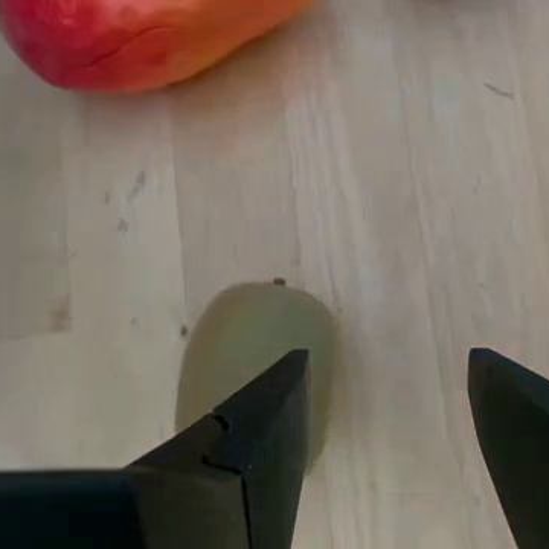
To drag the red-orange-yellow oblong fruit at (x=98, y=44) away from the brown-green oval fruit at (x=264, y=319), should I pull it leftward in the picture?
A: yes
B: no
A

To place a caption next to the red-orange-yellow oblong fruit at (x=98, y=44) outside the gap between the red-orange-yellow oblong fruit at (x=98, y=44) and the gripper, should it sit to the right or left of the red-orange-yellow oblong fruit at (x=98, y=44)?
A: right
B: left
B

